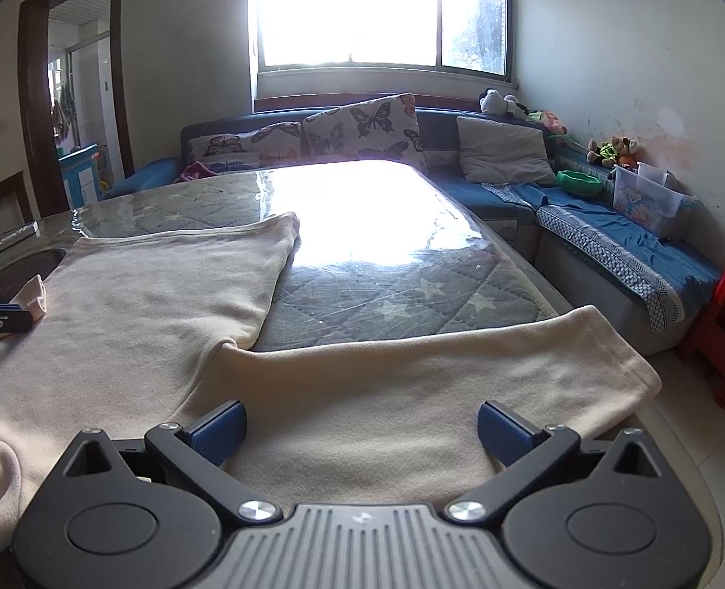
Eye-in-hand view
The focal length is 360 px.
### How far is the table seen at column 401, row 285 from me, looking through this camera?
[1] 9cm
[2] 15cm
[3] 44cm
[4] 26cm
4

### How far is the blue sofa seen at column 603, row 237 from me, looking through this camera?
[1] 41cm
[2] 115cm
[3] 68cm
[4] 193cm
2

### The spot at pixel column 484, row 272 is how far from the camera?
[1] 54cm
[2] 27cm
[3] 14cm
2

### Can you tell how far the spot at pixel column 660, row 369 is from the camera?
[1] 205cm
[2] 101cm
2

